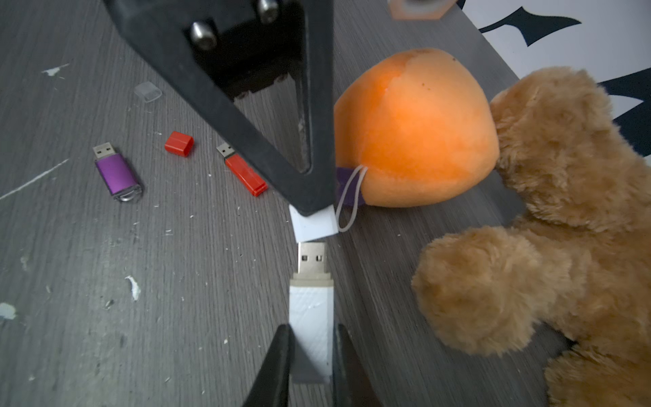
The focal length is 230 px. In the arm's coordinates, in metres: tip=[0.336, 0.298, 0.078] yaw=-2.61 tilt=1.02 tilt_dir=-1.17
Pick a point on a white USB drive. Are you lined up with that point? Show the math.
White USB drive: at (311, 310)
Spot straight below the gripper: (315, 335)
Gap right in the image ≈ -0.004 m
Gap up in the image ≈ 0.007 m
Image right, in the arm's axes = (cos(yaw), sin(yaw)) = (cos(-2.61), sin(-2.61)) = (-0.862, -0.507)
Image up, in the arm's axes = (-sin(yaw), cos(yaw)) = (0.507, -0.862)
Move = gap right · image right + gap up · image up = -0.004 · (-0.862, -0.507) + 0.007 · (0.507, -0.862) = (0.007, -0.004) m
Goal = tip + move = (0.336, 0.298) + (0.007, -0.004) = (0.343, 0.294) m
Length of the move = √(0.007² + (-0.004)²) = 0.008 m
Lined up (within 0.02 m)? 0.008 < 0.02, so yes
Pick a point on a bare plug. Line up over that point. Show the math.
Bare plug: at (312, 258)
Spot straight below the gripper: (315, 335)
Gap right in the image ≈ -0.005 m
Gap up in the image ≈ 0.025 m
Image right, in the arm's axes = (cos(yaw), sin(yaw)) = (cos(-2.61), sin(-2.61)) = (-0.862, -0.507)
Image up, in the arm's axes = (-sin(yaw), cos(yaw)) = (0.507, -0.862)
Move = gap right · image right + gap up · image up = -0.005 · (-0.862, -0.507) + 0.025 · (0.507, -0.862) = (0.017, -0.019) m
Goal = tip + move = (0.336, 0.298) + (0.017, -0.019) = (0.353, 0.279) m
Length of the move = √(0.017² + (-0.019)²) = 0.025 m
Already lined up (within 0.02 m)? 0.025 ≥ 0.02, so no
